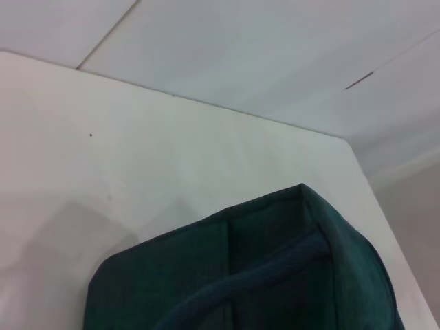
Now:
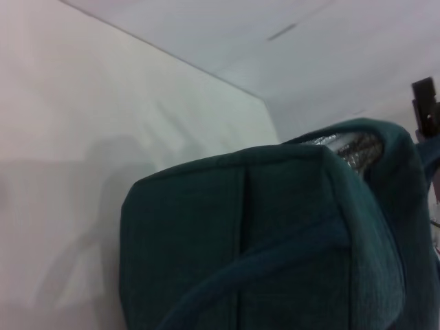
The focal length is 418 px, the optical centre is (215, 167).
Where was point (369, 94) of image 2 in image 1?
out of view
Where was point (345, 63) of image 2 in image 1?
[434, 97]
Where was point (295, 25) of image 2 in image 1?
[373, 73]
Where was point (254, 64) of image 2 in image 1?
[333, 110]
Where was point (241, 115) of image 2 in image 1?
[323, 160]
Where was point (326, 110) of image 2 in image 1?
[419, 140]
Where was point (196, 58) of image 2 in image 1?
[274, 114]
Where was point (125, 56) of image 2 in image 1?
[207, 125]
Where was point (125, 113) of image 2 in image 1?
[208, 181]
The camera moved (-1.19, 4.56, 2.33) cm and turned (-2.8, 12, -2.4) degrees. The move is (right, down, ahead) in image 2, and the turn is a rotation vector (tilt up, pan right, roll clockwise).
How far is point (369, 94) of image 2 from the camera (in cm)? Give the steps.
In image 1: out of view, so can't triangulate
Depth ≈ 106.7 cm
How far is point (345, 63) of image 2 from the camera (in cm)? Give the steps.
In image 1: (434, 97)
Lens distortion: small
Without the rotation = (434, 97) rotated by (2.8, -12, 2.4) degrees = (336, 89)
Parallax in y = 89 − 63 = 26 px
Pixels from centre = 89 − 167 = -78 px
Depth = (focal length × move down − pixels from centre × move ahead) ÷ parallax = (418 × 4.56 − (-78) × 2.33) ÷ 26 = (1906.08 − (-181.74)) ÷ 26 = 2087.82 ÷ 26 = 80.3 cm
